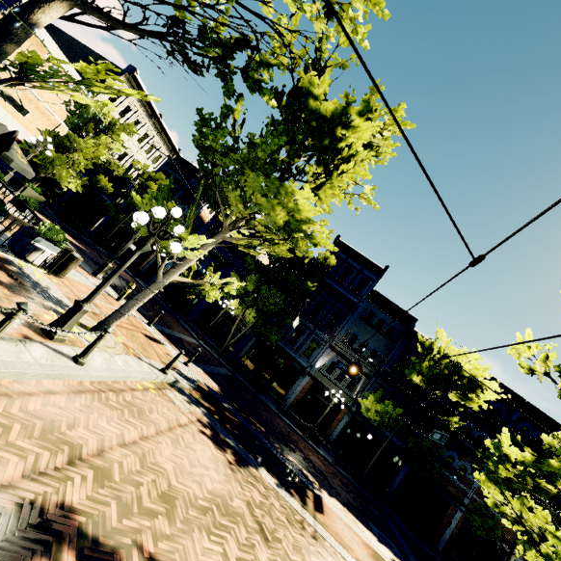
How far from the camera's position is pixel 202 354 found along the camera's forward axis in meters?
18.9

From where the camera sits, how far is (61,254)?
9534 millimetres

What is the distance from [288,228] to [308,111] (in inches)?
115

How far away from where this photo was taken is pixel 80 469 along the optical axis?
4064 millimetres

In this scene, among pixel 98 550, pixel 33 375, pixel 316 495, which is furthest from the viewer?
pixel 316 495

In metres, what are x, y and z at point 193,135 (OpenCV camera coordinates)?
(-1.98, -3.32, 7.00)

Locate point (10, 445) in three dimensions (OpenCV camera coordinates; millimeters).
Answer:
(-3133, 1910, 3599)

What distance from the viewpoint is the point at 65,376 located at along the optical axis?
551 centimetres

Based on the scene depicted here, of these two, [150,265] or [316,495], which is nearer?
[316,495]

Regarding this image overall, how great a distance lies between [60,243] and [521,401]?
97.1 ft

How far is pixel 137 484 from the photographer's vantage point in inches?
182

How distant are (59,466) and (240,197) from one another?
631 centimetres

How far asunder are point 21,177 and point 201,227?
584 inches

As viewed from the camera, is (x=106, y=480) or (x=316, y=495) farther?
(x=316, y=495)

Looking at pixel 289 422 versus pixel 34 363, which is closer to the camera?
pixel 34 363

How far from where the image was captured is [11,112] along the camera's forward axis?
21.8 metres

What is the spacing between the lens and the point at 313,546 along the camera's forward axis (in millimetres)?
7291

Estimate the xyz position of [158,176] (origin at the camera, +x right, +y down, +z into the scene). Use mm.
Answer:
(-10105, -8641, 25505)

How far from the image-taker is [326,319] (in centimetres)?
2638

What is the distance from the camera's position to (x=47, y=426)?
4.29 m

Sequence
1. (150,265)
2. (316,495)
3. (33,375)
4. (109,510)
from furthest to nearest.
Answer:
1. (150,265)
2. (316,495)
3. (33,375)
4. (109,510)

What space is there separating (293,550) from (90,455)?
4695mm

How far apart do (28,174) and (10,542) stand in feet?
34.8
